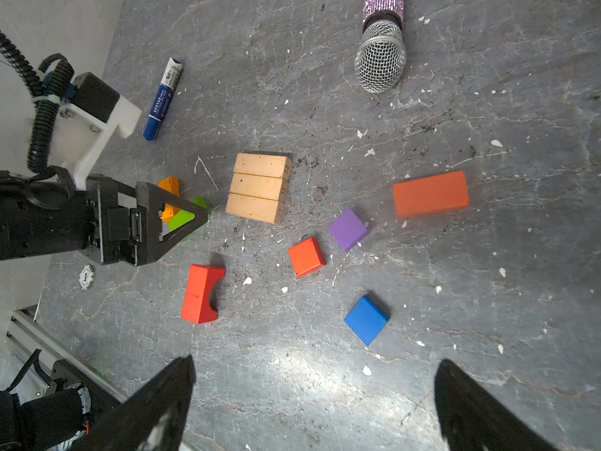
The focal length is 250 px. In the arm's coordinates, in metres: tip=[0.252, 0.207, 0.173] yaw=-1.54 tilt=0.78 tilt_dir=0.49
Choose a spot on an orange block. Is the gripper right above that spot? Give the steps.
Orange block: pixel (432, 194)
Going straight down, the gripper lands at: (377, 319)
Error right in the picture ≈ 0.055 m
Error up in the picture ≈ 0.102 m
Picture right, in the arm's axes = (cos(yaw), sin(yaw)) = (cos(-1.54), sin(-1.54)) = (0.031, -1.000)
Picture up, in the arm's axes = (-sin(yaw), cos(yaw)) = (1.000, 0.031)
Move = error right × picture right + error up × picture up = 0.055 × (0.031, -1.000) + 0.102 × (1.000, 0.031) = (0.104, -0.052) m
Goal = tip + move = (0.252, 0.207) + (0.104, -0.052) = (0.356, 0.155) m
Distance to move = √(0.104² + (-0.052)²) = 0.116 m
Lined up (within 0.02 m)? 0.116 ≥ 0.02, so no
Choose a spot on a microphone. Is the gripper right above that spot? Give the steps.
Microphone: pixel (380, 61)
Going straight down, the gripper lands at: (377, 319)
Error right in the picture ≈ 0.022 m
Error up in the picture ≈ 0.218 m
Picture right, in the arm's axes = (cos(yaw), sin(yaw)) = (cos(-1.54), sin(-1.54)) = (0.031, -1.000)
Picture up, in the arm's axes = (-sin(yaw), cos(yaw)) = (1.000, 0.031)
Move = error right × picture right + error up × picture up = 0.022 × (0.031, -1.000) + 0.218 × (1.000, 0.031) = (0.219, -0.015) m
Goal = tip + move = (0.252, 0.207) + (0.219, -0.015) = (0.471, 0.192) m
Distance to move = √(0.219² + (-0.015)²) = 0.220 m
Lined up (within 0.02 m)? 0.220 ≥ 0.02, so no
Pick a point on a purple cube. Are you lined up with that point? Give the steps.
Purple cube: pixel (347, 229)
Going straight down, the gripper lands at: (377, 319)
Error right in the picture ≈ -0.025 m
Error up in the picture ≈ 0.080 m
Picture right, in the arm's axes = (cos(yaw), sin(yaw)) = (cos(-1.54), sin(-1.54)) = (0.031, -1.000)
Picture up, in the arm's axes = (-sin(yaw), cos(yaw)) = (1.000, 0.031)
Move = error right × picture right + error up × picture up = -0.025 × (0.031, -1.000) + 0.080 × (1.000, 0.031) = (0.079, 0.027) m
Goal = tip + move = (0.252, 0.207) + (0.079, 0.027) = (0.331, 0.234) m
Distance to move = √(0.079² + 0.027²) = 0.083 m
Lined up (within 0.02 m)? 0.083 ≥ 0.02, so no
